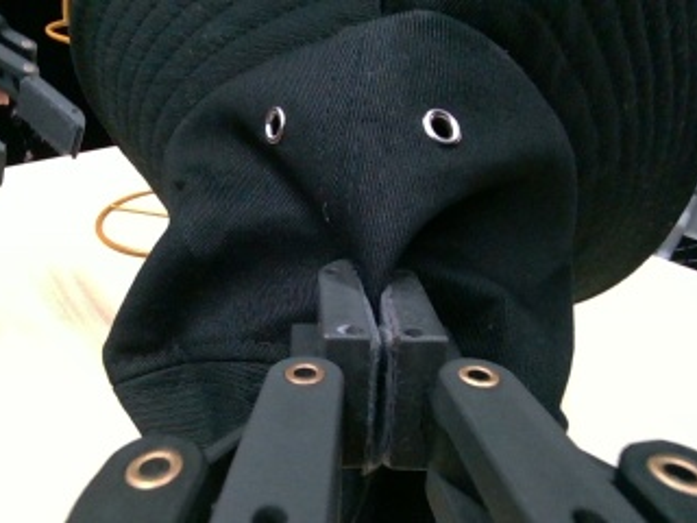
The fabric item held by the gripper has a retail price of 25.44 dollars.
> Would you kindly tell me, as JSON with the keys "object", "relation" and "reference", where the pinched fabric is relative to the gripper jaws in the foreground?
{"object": "pinched fabric", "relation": "between", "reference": "gripper jaws"}
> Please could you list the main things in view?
Black hat, gripper jaws, white surface, orange-yellow cord
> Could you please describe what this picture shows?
A robot gripper with dark jaws is pinching the fabric of a black brimmed hat above a bright white surface.
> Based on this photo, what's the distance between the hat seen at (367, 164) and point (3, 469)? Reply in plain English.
266 millimeters
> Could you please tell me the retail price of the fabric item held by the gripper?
Its retail price is 25.44 dollars.
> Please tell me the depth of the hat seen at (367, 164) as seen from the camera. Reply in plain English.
It's about 92 millimeters away.
